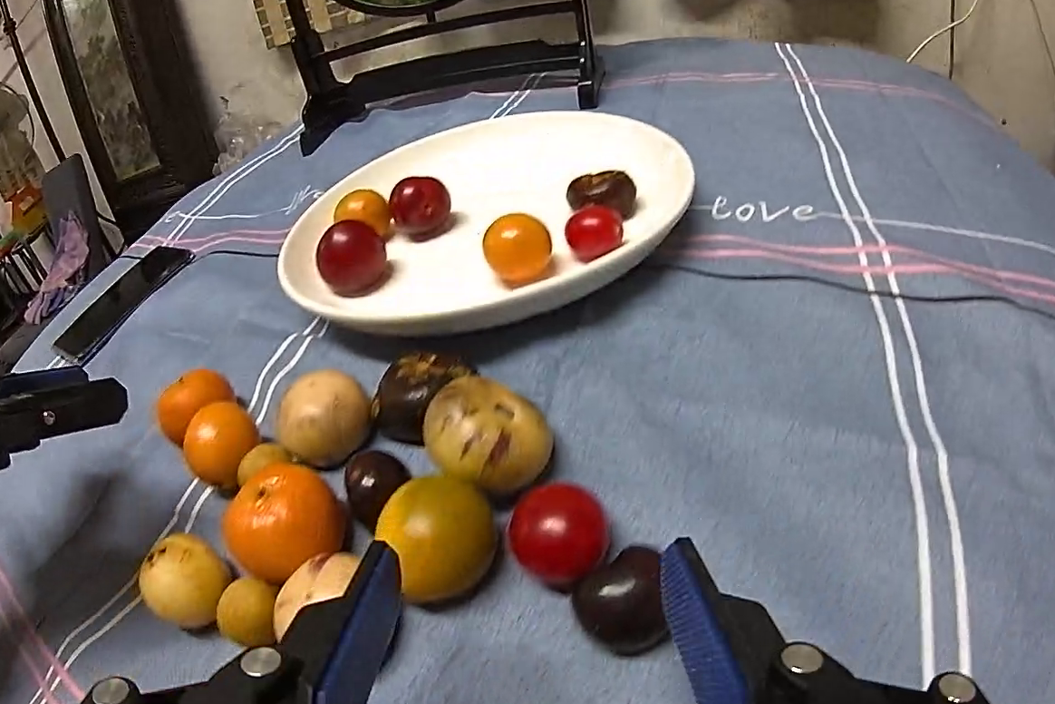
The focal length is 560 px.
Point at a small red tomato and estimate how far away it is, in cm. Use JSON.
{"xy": [559, 523], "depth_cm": 16.2}
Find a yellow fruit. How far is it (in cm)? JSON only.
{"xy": [439, 528], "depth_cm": 16.2}
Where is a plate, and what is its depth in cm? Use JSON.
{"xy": [508, 163], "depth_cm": 39.1}
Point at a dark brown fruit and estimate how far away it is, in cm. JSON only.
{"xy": [614, 601], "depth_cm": 14.7}
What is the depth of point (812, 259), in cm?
25.7
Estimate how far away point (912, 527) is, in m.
0.155
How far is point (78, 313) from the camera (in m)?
0.408
